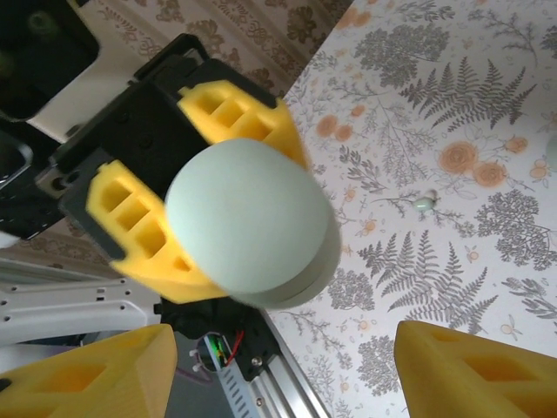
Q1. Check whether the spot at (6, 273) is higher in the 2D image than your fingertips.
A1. Yes

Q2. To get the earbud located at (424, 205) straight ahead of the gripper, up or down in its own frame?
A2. Down

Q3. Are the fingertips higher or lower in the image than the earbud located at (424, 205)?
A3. Lower

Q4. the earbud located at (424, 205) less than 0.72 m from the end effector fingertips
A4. Yes

